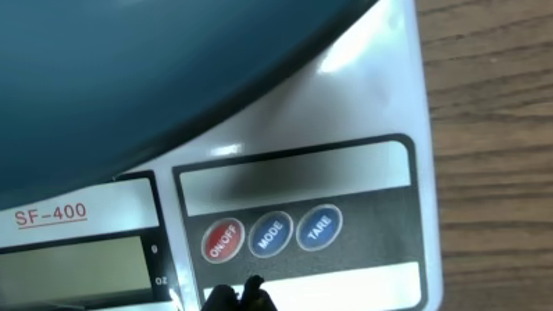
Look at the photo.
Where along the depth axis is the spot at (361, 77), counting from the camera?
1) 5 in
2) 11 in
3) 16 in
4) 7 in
1)
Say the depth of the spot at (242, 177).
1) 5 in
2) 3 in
1)
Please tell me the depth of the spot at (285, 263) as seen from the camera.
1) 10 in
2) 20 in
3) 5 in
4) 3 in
3)
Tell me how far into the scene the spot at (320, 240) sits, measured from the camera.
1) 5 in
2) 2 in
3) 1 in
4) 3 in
1)
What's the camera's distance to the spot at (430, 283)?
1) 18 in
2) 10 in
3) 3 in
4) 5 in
4)
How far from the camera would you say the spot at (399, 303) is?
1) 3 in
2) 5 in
2)
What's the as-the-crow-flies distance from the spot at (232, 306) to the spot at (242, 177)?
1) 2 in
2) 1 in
1)
